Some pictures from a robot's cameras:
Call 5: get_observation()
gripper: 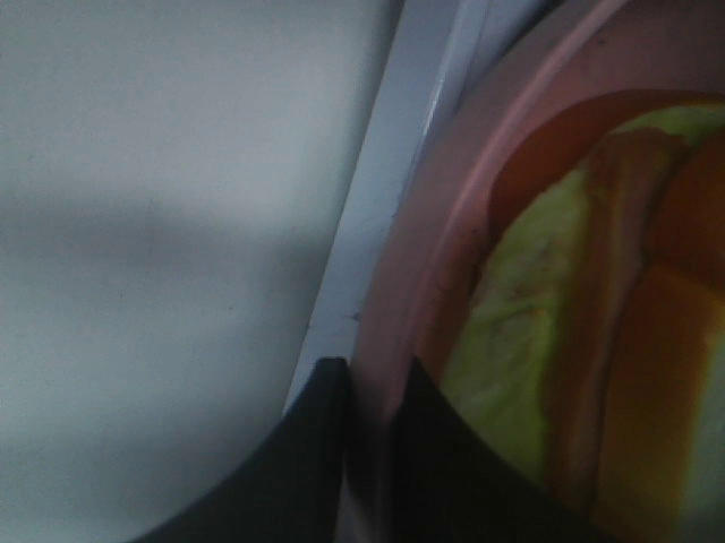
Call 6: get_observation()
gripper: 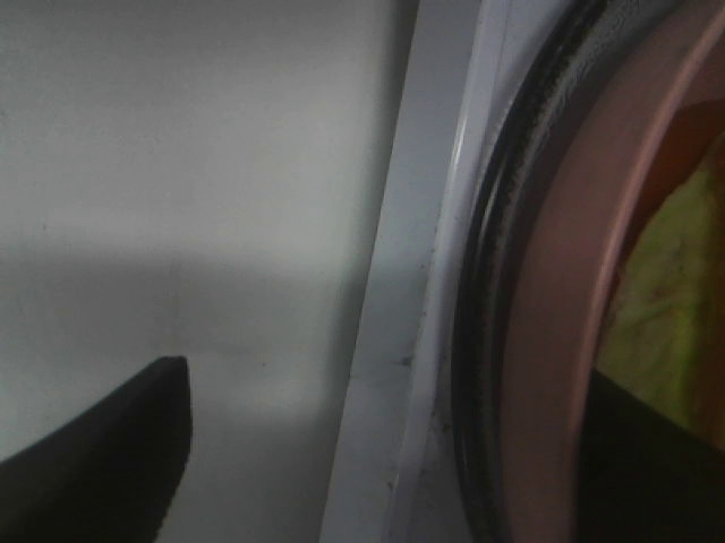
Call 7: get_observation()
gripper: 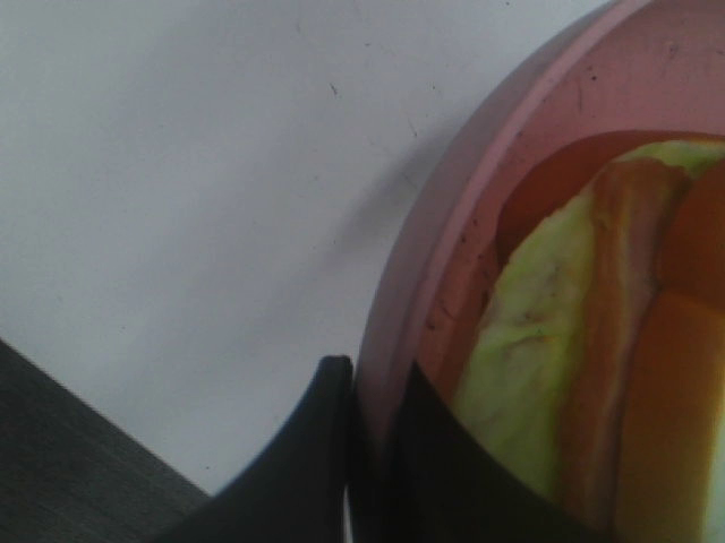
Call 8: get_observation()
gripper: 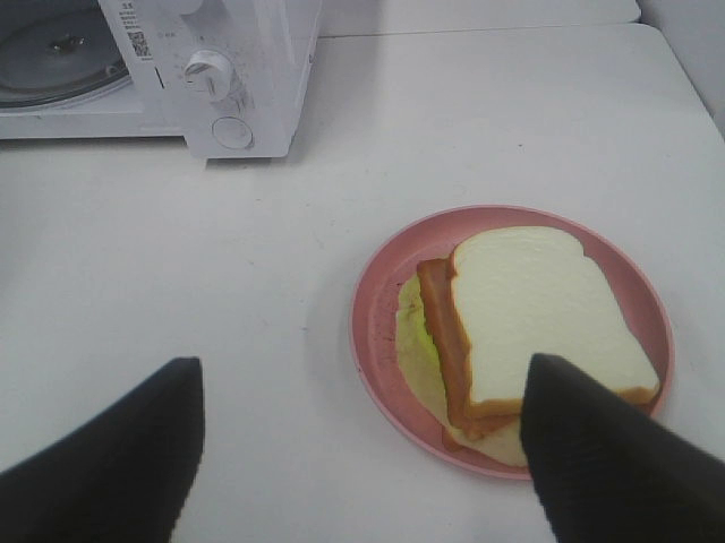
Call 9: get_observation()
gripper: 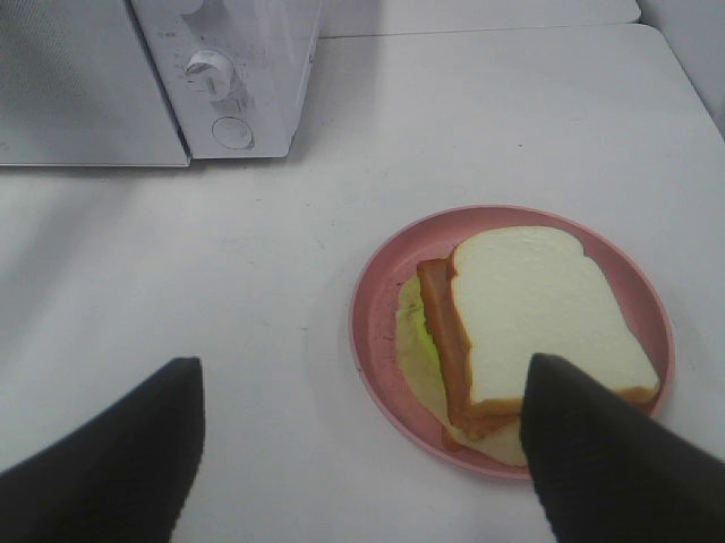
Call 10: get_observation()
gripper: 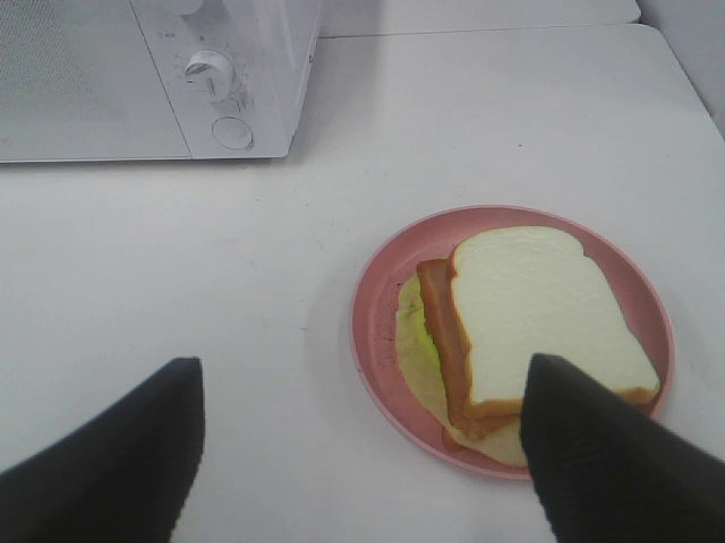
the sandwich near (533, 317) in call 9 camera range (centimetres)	35
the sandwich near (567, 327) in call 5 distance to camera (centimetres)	11
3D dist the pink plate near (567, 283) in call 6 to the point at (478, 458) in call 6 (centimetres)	5
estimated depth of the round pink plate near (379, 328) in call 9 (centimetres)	41
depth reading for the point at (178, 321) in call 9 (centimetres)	44
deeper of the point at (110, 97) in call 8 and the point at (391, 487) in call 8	point at (110, 97) in call 8
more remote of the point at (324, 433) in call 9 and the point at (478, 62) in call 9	point at (478, 62) in call 9
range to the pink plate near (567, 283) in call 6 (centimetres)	11
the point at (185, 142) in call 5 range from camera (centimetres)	16
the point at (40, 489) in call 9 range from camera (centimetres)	7
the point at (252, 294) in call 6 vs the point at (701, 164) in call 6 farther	point at (252, 294) in call 6
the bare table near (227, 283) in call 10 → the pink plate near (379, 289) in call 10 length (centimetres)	13
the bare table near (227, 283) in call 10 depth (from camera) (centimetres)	46
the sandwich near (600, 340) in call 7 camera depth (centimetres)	12
